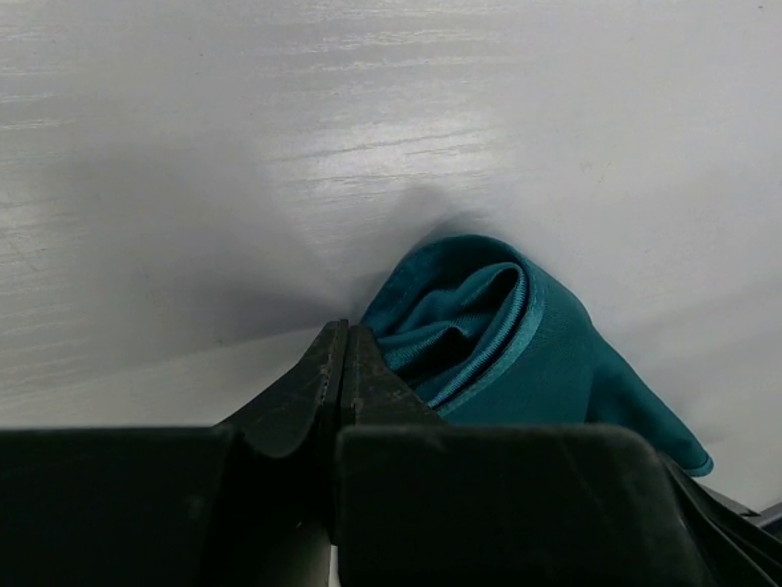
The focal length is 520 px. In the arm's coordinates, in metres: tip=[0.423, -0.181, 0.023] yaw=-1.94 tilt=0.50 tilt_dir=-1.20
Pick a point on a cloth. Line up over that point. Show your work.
Cloth: pixel (494, 344)
Going straight down, the gripper lands at: (339, 316)
Offset right in the picture ~ 0.033 m
Offset up in the picture ~ 0.003 m
Picture right, in the arm's axes = (cos(yaw), sin(yaw)) = (cos(-1.94), sin(-1.94)) = (-0.361, -0.933)
Picture up, in the arm's axes = (-sin(yaw), cos(yaw)) = (0.933, -0.361)
Move = offset right * picture right + offset up * picture up = 0.033 * (-0.361, -0.933) + 0.003 * (0.933, -0.361) = (-0.009, -0.032) m
New position = tip + move = (0.423, -0.181) + (-0.009, -0.032) = (0.414, -0.213) m
Distance to move = sqrt((-0.009)**2 + (-0.032)**2) = 0.033 m
Lined up already (within 0.02 m)? 0.033 >= 0.02, so no
